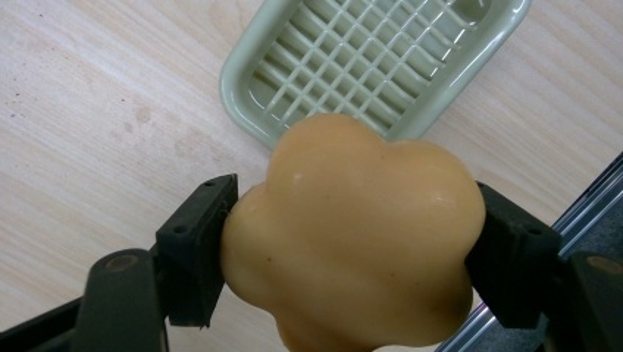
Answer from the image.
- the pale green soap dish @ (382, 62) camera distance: 158 mm
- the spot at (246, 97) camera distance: 144 mm
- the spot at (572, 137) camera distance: 172 mm
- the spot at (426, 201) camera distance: 67 mm
